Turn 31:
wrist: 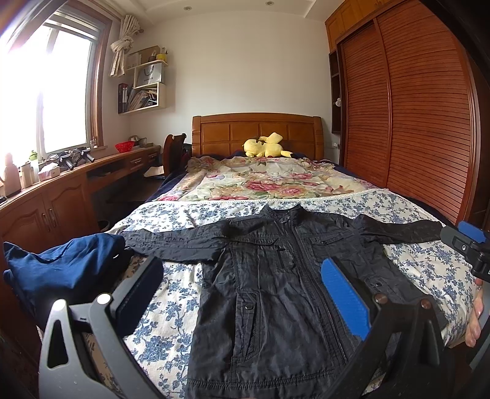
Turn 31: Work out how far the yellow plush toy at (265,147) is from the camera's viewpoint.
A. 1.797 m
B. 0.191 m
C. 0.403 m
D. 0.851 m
A
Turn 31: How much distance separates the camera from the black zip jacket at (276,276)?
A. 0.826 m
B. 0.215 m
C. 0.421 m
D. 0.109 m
C
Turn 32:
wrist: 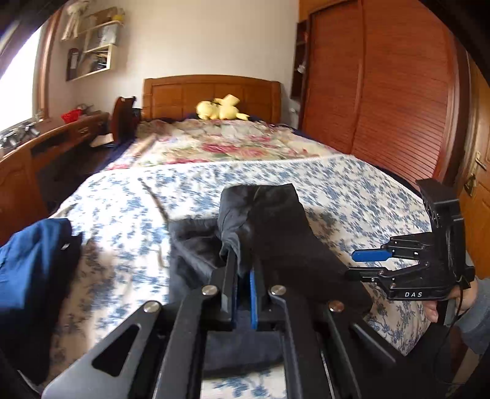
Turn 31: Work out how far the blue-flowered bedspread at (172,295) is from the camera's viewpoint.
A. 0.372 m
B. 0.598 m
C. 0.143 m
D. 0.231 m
A
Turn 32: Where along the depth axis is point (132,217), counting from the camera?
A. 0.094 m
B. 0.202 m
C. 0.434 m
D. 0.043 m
C
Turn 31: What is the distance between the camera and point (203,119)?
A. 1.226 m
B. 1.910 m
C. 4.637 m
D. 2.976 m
B
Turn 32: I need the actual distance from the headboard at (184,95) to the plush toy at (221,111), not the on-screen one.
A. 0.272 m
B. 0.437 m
B
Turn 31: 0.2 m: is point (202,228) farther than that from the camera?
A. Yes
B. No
A
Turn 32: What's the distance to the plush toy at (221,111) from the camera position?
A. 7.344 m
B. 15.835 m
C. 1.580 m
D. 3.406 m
C
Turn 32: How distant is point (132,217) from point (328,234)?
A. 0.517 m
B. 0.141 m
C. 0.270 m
A
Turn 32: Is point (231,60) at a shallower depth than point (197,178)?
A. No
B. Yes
A
